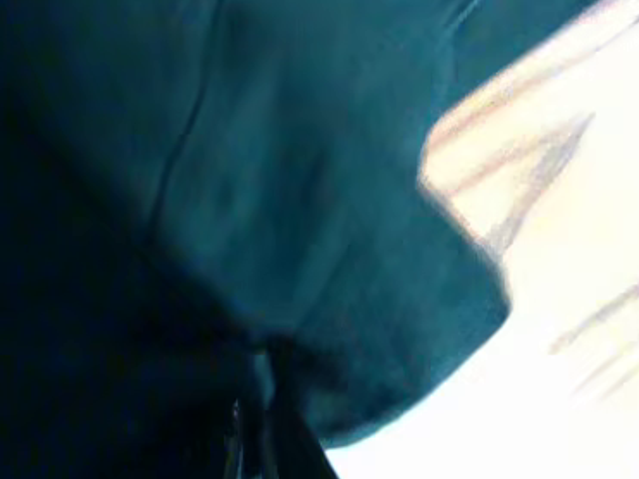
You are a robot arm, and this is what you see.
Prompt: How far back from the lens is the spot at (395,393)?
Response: 15.4 cm.

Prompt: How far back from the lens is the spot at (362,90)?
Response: 12.5 cm.

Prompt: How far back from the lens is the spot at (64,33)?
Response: 9.3 cm.

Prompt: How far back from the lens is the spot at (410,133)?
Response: 13.4 cm.

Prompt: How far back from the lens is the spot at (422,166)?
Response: 13.9 cm.

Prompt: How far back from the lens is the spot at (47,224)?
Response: 10.1 cm.

